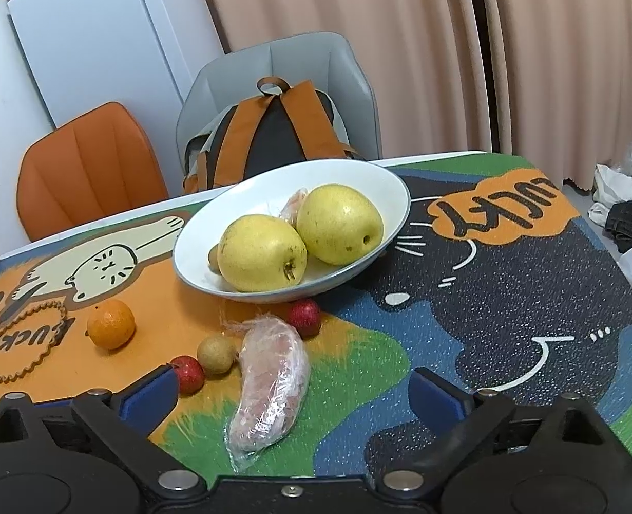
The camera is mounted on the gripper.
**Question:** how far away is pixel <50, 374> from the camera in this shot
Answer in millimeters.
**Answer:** 280

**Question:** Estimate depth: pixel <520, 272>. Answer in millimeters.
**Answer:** 257

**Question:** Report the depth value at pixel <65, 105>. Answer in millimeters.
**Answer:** 981

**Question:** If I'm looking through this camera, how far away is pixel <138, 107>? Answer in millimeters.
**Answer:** 1002

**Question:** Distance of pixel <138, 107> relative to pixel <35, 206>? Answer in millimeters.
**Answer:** 432

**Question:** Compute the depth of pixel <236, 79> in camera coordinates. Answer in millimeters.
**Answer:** 813

